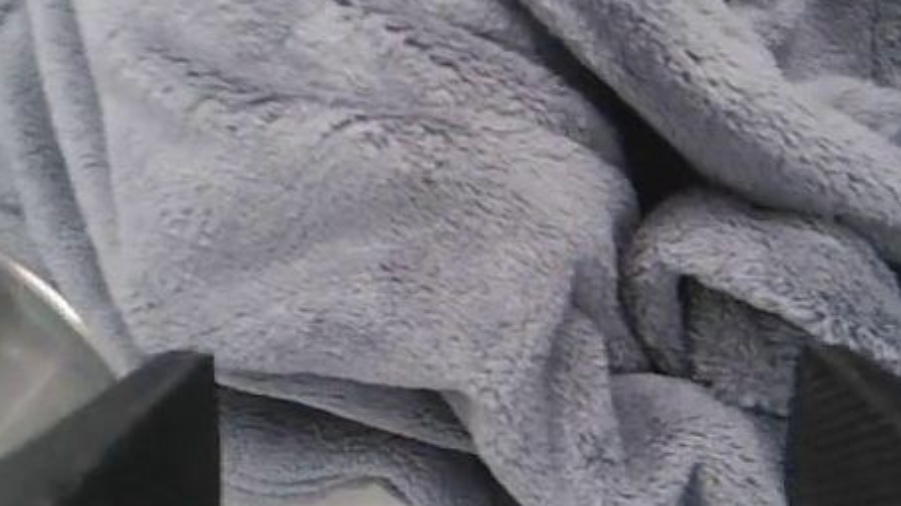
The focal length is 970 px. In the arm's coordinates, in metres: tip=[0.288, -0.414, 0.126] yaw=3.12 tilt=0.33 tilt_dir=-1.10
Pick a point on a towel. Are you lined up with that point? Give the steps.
Towel: pixel (497, 104)
Where the gripper would land: (558, 346)
Offset right in the image ≈ -0.012 m
Offset up in the image ≈ 0.045 m
Image right, in the arm's axes = (cos(yaw), sin(yaw)) = (cos(3.12), sin(3.12)) = (-1.000, 0.022)
Image up, in the arm's axes = (-sin(yaw), cos(yaw)) = (-0.022, -1.000)
Move = offset right × image right + offset up × image up = -0.012 × (-1.000, 0.022) + 0.045 × (-0.022, -1.000) = (0.011, -0.045) m
New position = tip + move = (0.288, -0.414) + (0.011, -0.045) = (0.299, -0.459) m
Length of the move = √(0.011² + (-0.045)²) = 0.046 m
Lined up (within 0.02 m)? 0.046 ≥ 0.02, so no
